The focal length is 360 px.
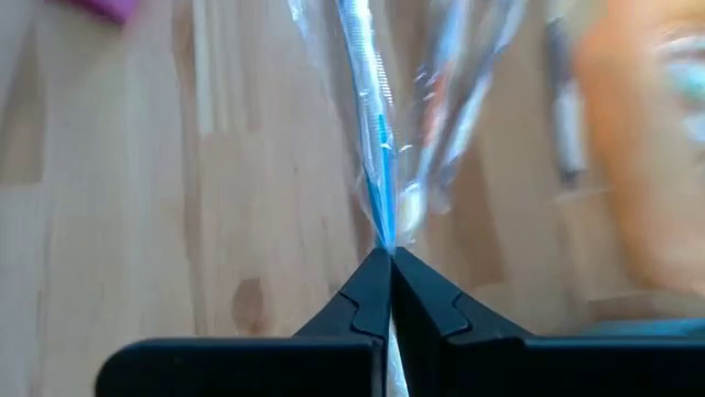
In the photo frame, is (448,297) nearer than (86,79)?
Yes

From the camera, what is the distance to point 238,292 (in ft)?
0.663

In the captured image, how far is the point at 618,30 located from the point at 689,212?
0.343ft

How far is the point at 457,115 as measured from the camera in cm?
23.2

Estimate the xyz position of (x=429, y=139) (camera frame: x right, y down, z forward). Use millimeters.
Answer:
(44, -37, 226)

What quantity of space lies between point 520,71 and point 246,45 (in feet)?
0.616

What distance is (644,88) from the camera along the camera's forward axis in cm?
18.3

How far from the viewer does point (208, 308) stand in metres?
0.199

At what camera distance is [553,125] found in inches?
9.23

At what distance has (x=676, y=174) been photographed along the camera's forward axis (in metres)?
0.176

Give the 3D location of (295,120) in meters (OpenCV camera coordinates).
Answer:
(-0.041, -0.050, 0.228)

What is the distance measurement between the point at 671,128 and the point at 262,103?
0.232 m

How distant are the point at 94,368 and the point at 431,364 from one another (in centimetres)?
20.9

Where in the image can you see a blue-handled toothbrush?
[373, 121]

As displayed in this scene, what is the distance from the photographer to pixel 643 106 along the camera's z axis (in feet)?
0.610

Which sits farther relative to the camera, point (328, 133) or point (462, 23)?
point (462, 23)

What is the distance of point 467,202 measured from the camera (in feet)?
0.722

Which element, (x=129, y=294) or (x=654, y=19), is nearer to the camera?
(x=129, y=294)
